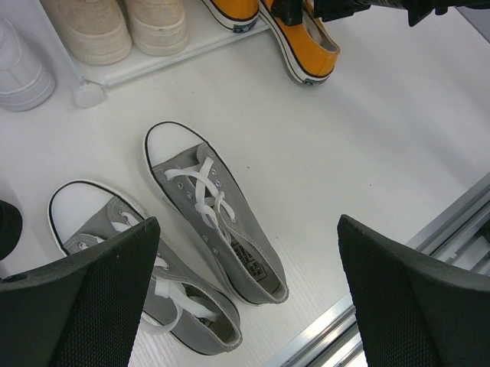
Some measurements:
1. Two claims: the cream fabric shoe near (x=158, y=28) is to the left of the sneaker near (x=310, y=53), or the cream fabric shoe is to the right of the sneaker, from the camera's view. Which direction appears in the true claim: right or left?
Left.
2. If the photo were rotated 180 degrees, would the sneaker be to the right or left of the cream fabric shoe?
Left.
